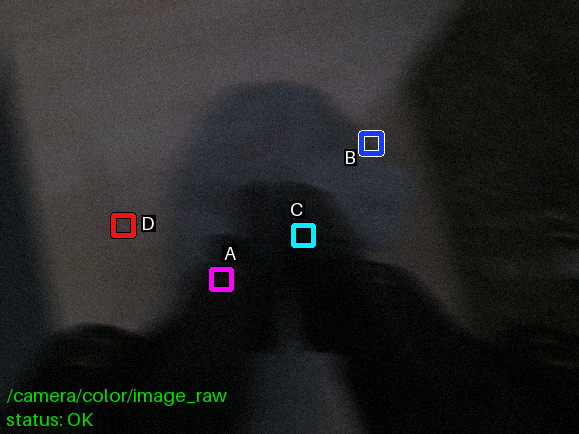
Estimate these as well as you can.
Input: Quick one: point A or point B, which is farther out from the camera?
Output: point B
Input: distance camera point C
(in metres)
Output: about 0.091 m
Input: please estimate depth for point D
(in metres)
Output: about 0.174 m
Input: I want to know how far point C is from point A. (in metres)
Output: about 0.024 m
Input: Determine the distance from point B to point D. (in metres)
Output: about 0.120 m
